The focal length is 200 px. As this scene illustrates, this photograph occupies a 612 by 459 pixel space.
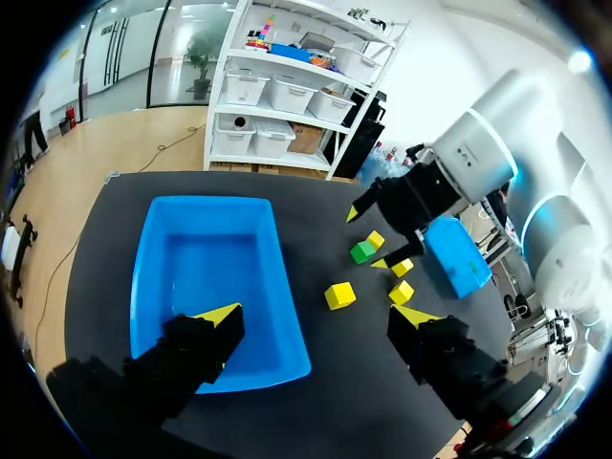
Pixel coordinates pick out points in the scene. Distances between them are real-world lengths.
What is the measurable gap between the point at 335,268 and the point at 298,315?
0.11 m

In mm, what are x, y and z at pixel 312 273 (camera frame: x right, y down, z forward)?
(-5, 61, 312)

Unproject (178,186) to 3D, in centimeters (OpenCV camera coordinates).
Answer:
(-25.4, -8.8, 30.5)

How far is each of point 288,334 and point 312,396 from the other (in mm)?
100

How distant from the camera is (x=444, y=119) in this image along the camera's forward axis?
2197mm

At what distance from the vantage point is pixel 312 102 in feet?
4.37

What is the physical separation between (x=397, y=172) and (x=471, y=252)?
4.604ft

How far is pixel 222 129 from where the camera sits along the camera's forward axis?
1.17 metres

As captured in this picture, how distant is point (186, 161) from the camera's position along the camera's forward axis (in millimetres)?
1343

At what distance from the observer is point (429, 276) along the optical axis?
1.388 feet

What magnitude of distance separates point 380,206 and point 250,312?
215 mm

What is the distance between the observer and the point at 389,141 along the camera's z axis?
93.37 inches

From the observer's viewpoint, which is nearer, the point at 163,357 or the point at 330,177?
the point at 163,357

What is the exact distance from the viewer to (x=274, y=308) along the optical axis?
0.23 m

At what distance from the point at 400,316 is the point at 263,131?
4.852ft

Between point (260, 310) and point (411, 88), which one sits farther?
point (411, 88)

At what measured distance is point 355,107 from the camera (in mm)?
1453

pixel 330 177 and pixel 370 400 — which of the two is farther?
pixel 330 177

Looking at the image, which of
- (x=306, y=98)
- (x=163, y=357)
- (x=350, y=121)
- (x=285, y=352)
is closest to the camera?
(x=163, y=357)

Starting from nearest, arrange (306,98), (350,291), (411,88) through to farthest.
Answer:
(350,291)
(306,98)
(411,88)

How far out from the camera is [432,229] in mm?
489

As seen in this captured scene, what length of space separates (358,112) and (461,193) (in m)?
1.60

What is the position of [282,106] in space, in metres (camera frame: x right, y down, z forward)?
(-0.226, -0.879, 1.179)
